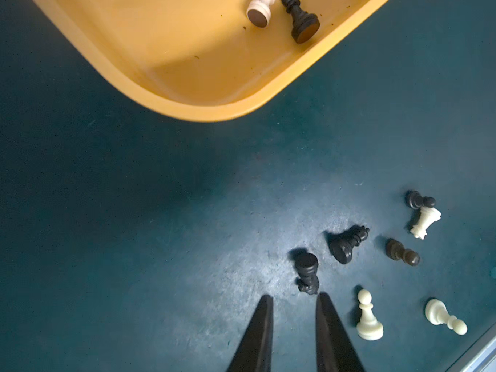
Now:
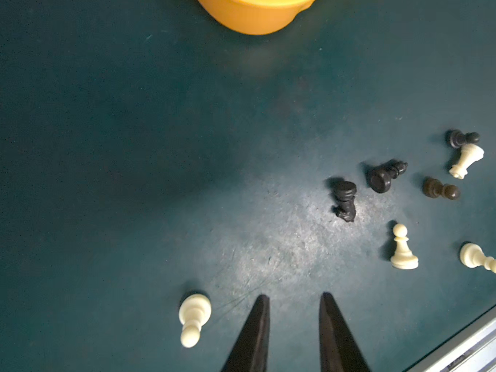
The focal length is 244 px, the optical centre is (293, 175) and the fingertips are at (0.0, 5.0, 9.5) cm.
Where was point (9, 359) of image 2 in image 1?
out of view
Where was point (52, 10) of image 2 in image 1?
out of view
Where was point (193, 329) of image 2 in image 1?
out of view
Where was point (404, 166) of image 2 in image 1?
[365, 233]
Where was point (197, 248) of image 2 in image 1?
[146, 343]
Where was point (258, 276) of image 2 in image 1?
[216, 364]
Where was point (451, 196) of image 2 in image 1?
[411, 262]
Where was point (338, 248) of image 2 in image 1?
[302, 321]
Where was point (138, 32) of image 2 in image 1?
[79, 119]
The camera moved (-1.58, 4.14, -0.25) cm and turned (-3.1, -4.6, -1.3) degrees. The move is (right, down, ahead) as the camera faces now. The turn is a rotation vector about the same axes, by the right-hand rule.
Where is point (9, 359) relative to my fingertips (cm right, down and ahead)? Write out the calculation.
Same point in image 1: out of view, so can't triangulate
Estimated depth ≈ 14.9 cm
Right of the camera ≈ -17.4 cm
Down from the camera ≈ 10.6 cm
From the fingertips = (right, down, depth) - fingertips = (-17.4, 10.6, 14.9) - (0.0, 5.0, 9.5) = (-17.4, 5.6, 5.4) cm
Between the fingers? no
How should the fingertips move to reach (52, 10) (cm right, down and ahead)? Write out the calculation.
Same point in image 1: out of view, so can't triangulate
Estimated depth ≈ 14.1 cm
Right of the camera ≈ -14.0 cm
Down from the camera ≈ -8.9 cm
From the fingertips = (right, down, depth) - fingertips = (-14.0, -8.9, 14.1) - (0.0, 5.0, 9.5) = (-14.0, -13.9, 4.6) cm
Between the fingers? no
